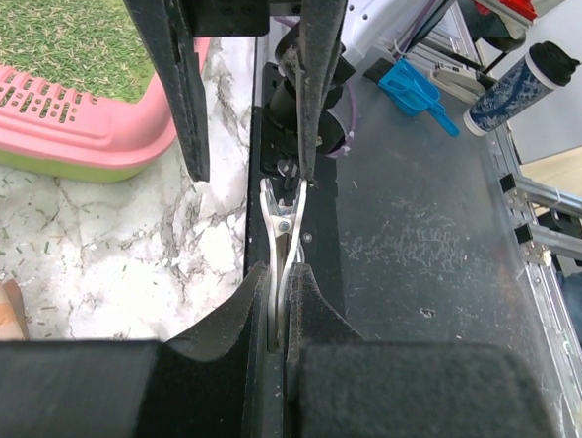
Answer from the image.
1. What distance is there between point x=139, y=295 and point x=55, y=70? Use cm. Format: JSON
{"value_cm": 26.1}
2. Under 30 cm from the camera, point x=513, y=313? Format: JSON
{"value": false}
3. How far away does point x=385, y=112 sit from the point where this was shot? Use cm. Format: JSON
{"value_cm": 67.0}
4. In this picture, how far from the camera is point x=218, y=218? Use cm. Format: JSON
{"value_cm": 44.1}
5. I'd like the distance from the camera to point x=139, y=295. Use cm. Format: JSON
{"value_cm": 36.8}
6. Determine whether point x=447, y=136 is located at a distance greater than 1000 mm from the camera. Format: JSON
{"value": false}
